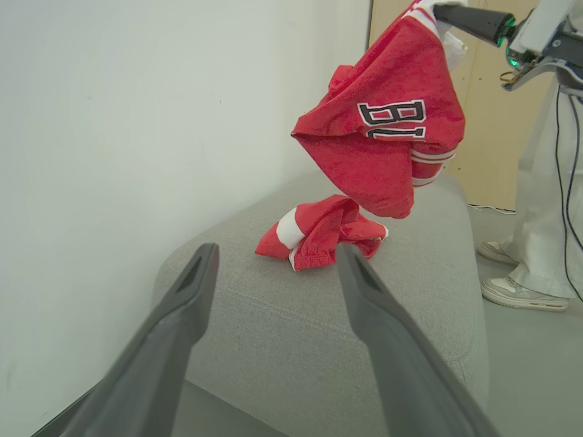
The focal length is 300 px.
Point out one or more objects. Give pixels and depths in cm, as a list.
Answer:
- lettering (390, 118): 30.4 cm
- clothing (381, 152): 32.6 cm

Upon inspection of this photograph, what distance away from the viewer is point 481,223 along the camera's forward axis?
1.485 metres

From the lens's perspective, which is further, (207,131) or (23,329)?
(207,131)

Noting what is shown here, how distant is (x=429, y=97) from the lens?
0.942 ft

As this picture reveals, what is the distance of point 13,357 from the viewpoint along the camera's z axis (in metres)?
0.448

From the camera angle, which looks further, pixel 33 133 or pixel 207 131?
pixel 207 131

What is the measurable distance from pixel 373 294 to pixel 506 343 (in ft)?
3.088

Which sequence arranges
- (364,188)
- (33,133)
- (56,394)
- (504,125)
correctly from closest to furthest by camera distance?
(364,188) < (33,133) < (56,394) < (504,125)

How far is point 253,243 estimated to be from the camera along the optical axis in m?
0.538

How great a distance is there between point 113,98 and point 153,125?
9.2cm

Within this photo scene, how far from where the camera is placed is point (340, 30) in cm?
127.9

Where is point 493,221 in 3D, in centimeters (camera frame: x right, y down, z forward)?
(101.3, 1.7, 150.3)

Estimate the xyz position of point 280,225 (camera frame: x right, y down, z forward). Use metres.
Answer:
(-0.018, 0.011, 0.457)

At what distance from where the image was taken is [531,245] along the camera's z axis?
864mm

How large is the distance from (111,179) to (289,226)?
0.349 metres

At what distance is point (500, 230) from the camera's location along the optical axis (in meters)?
1.394

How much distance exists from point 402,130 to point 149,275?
60.4 cm

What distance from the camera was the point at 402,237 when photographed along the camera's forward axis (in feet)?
1.868
